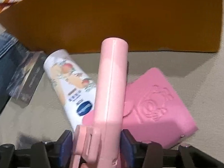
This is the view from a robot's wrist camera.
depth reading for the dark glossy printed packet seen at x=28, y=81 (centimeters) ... 27.2
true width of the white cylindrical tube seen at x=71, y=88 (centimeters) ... 5.2
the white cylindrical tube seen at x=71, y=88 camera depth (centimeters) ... 22.4
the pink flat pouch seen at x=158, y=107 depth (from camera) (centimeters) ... 16.1
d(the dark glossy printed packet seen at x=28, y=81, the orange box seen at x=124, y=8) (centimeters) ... 18.8
